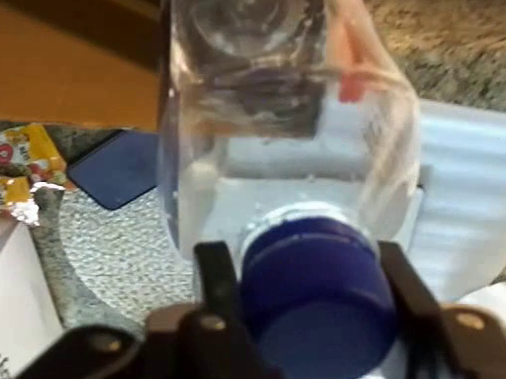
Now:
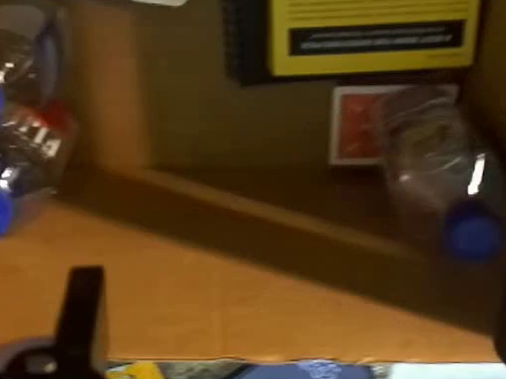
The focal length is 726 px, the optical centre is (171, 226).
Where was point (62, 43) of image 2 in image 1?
out of view
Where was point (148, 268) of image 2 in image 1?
[26, 49]
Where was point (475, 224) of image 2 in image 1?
hidden
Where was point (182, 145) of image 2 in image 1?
out of view
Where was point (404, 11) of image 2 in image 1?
out of view
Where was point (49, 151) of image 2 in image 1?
out of view
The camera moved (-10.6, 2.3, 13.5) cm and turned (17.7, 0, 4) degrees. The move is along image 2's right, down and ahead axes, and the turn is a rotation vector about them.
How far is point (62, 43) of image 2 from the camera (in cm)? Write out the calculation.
Match in image 1: out of view, so can't triangulate
Depth ≈ 50.5 cm
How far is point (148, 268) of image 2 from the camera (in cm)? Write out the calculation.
Match in image 1: (26, 49)
Lens distortion: small
Without the rotation = (26, 49) rotated by (-17.7, 0, -4) degrees = (26, 287)
Disparity in x = 26 - 148 = -122 px
Pixels from centre = 26 - 171 = -145 px
Depth = (focal length * move right - pixels from centre * move ahead) / disparity = (726 * (-10.6) - (-145) * 13.5) / (-122) = (-7695.6 - (-1957.5)) / (-122) = -5738.1 / (-122) = 47.0 cm
